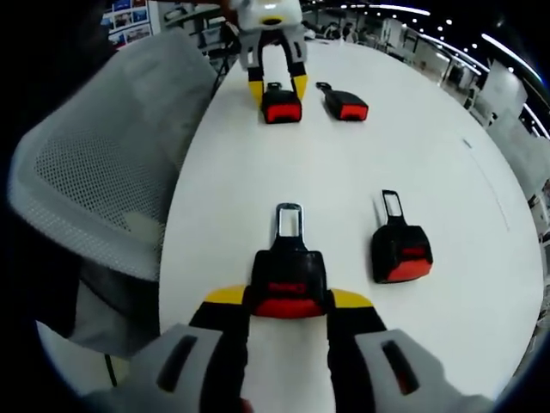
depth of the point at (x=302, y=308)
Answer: 4.0 in
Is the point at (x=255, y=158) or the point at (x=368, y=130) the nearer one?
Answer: the point at (x=255, y=158)
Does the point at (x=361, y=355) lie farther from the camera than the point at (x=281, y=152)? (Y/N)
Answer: N
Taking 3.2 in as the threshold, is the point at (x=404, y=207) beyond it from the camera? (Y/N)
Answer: Y
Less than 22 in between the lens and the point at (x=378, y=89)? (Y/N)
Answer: Y
